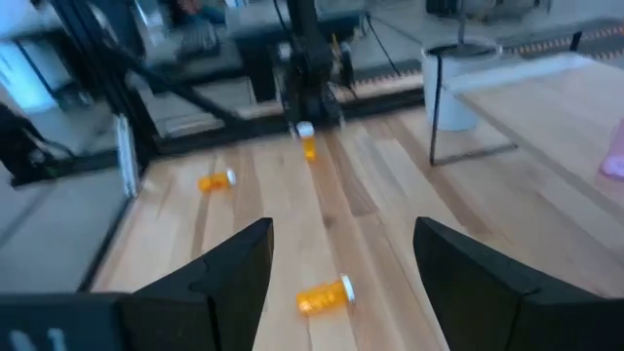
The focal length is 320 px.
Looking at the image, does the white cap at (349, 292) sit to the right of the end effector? Yes.
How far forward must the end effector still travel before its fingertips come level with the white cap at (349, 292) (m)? 0.18 metres.
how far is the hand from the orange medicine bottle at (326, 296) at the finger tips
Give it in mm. 269 millimetres.
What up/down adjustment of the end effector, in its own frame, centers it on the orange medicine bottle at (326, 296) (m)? 0.19 metres down.
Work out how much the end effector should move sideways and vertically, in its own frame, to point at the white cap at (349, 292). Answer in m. 0.03 metres right / 0.18 metres down.
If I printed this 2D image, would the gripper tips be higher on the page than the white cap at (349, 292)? Yes.
